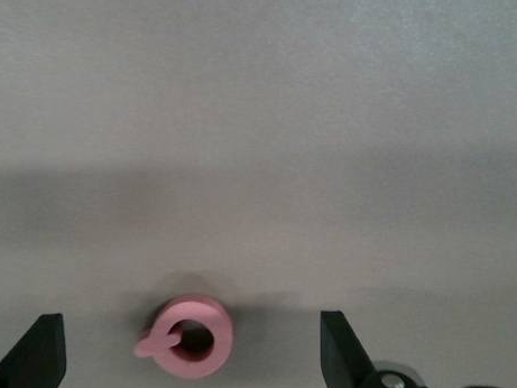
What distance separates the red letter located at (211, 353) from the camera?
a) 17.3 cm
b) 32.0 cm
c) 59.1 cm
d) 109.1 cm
a
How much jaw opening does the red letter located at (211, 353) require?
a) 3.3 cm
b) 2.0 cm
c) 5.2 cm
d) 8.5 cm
a
